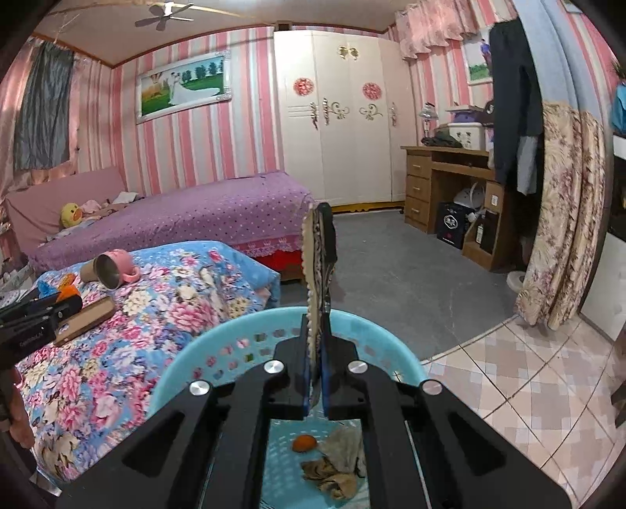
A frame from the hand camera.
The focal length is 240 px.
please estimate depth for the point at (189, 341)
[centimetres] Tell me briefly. Seen from the camera, the point at (189, 341) lies at a depth of 26.2 cm.
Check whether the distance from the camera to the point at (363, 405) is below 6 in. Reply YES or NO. YES
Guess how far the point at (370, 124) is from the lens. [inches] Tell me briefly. From the viewpoint of this photo, the point at (370, 124) is 89.9 in away.
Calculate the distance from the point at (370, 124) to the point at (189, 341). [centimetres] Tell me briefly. Between the point at (370, 124) and the point at (189, 341), the distance is 265.5 cm.
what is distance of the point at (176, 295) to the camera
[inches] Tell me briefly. From the viewpoint of this photo, the point at (176, 295) is 12.9 in away.
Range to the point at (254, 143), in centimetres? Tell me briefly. The point at (254, 143) has a depth from the camera of 267.7 cm.
